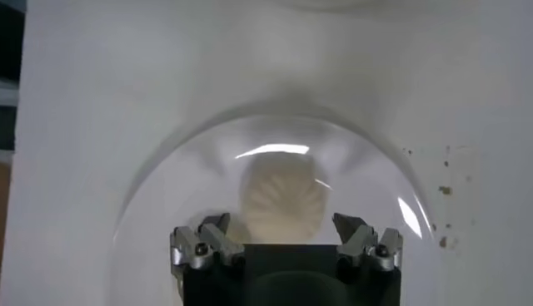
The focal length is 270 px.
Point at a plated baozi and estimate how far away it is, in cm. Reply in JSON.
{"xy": [281, 202], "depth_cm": 27.8}
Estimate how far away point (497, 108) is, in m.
0.303
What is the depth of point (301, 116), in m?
0.268
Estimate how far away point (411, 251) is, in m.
0.284
